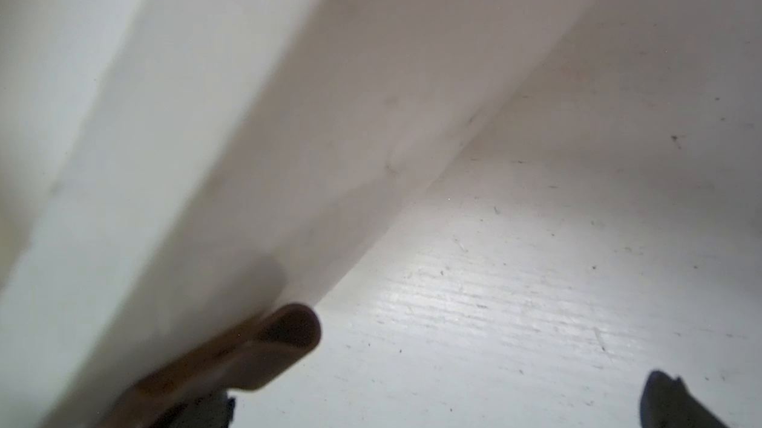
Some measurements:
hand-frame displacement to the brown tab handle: 44mm to the left, 16mm up, 5mm back
